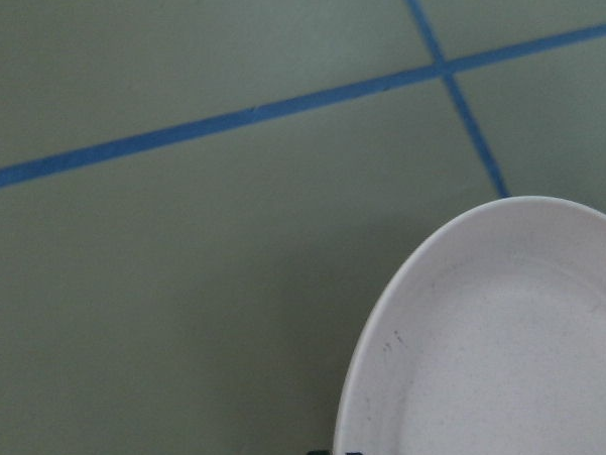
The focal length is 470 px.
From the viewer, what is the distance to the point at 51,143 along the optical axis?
0.799 feet

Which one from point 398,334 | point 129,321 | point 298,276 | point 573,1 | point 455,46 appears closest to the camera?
point 398,334

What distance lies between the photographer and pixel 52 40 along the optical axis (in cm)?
26.0

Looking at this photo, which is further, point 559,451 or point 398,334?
point 559,451

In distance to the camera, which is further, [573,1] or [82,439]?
[573,1]

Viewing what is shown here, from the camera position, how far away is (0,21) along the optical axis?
0.257 m

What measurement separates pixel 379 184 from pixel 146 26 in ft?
0.545

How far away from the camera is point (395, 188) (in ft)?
0.927

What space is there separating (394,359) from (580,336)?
0.110 m

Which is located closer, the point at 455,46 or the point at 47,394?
the point at 47,394

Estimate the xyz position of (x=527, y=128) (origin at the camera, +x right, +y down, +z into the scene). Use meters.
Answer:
(0.154, -0.068, 0.320)

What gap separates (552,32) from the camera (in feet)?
1.159

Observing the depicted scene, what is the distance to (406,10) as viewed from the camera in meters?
0.325

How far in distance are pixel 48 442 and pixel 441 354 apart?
180 mm

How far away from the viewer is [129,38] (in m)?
0.271

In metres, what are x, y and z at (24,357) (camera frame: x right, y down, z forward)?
(-0.127, 0.059, 0.213)

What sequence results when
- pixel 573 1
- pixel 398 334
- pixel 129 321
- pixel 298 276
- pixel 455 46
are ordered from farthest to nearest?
pixel 573 1, pixel 455 46, pixel 298 276, pixel 129 321, pixel 398 334

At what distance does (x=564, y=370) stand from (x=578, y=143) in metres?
0.170

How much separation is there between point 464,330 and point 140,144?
192 millimetres

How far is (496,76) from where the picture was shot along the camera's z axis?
0.328 metres

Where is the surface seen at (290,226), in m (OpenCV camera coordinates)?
(-0.007, -0.001, 0.260)

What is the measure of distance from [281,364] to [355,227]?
8.6 centimetres

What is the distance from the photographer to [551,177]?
0.313 meters
